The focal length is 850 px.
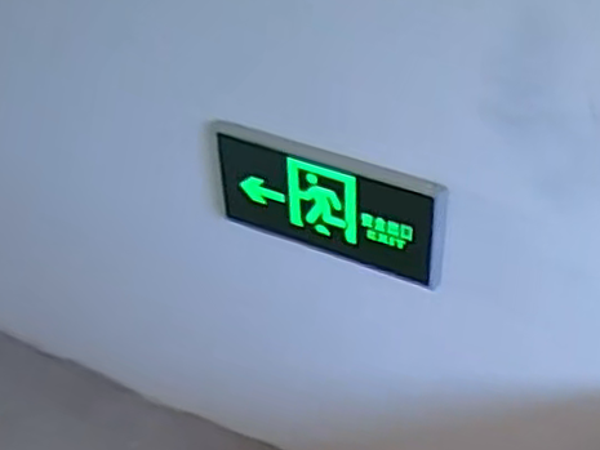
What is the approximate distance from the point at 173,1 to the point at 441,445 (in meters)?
1.23

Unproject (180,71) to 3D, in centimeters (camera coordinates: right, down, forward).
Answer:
(-27.3, -35.7, 209.5)

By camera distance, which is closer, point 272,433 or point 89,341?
point 272,433

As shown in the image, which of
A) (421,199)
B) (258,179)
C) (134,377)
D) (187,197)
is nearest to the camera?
(421,199)

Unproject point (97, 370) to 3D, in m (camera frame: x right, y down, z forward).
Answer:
(-0.380, 0.280, 1.703)

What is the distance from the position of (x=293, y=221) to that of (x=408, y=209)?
0.550ft

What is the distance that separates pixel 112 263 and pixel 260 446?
65.8 centimetres

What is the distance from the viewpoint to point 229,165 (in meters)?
1.14

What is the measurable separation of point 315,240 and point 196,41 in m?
1.10

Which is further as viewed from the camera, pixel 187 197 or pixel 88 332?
pixel 187 197

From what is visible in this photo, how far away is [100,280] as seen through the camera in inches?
76.89

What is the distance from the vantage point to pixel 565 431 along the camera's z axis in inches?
51.88

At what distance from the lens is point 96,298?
1.92 meters

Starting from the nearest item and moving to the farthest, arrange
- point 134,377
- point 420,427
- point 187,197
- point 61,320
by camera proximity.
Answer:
point 420,427
point 134,377
point 61,320
point 187,197

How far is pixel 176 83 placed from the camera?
6.787 ft

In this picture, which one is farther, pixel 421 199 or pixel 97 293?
pixel 97 293

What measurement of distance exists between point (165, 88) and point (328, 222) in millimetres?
1065

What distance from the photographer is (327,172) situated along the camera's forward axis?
3.506 ft

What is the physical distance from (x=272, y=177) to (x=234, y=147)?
2.47 inches

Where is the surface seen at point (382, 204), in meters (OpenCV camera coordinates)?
(0.102, -0.025, 1.050)

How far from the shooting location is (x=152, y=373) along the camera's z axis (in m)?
1.69

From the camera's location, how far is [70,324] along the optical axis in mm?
1838

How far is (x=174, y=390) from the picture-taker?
1.65 metres
